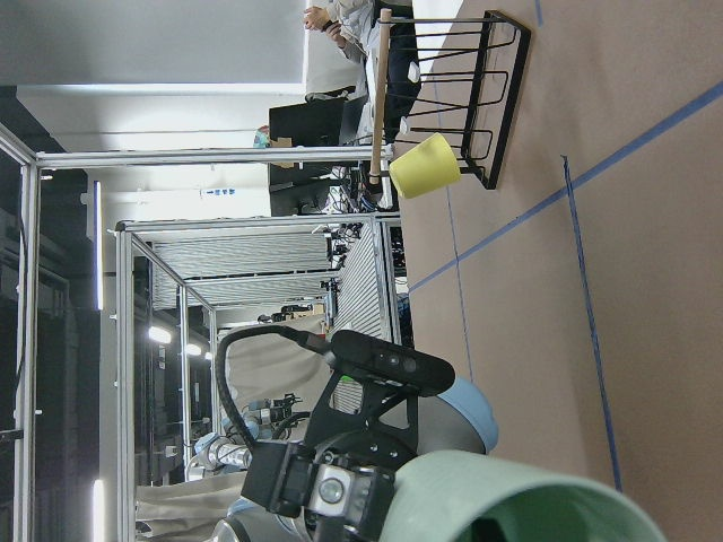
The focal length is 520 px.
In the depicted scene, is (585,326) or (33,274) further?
(33,274)

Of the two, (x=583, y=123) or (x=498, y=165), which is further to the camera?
(x=498, y=165)

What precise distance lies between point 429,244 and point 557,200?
0.542 metres

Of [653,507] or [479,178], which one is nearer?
[653,507]

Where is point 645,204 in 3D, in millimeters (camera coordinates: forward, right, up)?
(475, 258, 59)

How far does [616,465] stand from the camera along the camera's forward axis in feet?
1.784

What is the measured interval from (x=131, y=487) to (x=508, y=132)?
161.2 centimetres

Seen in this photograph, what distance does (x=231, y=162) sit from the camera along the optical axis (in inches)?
55.02

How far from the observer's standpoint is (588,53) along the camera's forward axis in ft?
1.782

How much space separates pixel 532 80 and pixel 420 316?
2.357ft

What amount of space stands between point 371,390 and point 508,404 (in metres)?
0.506

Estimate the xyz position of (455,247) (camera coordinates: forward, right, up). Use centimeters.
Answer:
(99.1, 17.6, 4.1)

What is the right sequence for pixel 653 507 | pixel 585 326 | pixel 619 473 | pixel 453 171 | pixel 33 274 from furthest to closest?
1. pixel 33 274
2. pixel 453 171
3. pixel 585 326
4. pixel 619 473
5. pixel 653 507

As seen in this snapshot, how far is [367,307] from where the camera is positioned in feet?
7.630

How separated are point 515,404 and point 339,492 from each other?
1.959 feet

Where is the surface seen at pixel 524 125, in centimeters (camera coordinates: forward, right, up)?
(68.9, 21.4, 18.9)

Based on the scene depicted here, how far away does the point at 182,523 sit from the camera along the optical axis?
1694 mm

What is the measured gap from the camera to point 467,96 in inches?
34.41

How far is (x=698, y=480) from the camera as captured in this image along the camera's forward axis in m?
0.433

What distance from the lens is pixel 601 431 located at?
56.8cm

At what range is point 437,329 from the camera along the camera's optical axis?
1.147m

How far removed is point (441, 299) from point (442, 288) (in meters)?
0.028

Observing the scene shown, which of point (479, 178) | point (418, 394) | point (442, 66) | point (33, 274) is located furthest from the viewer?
point (33, 274)
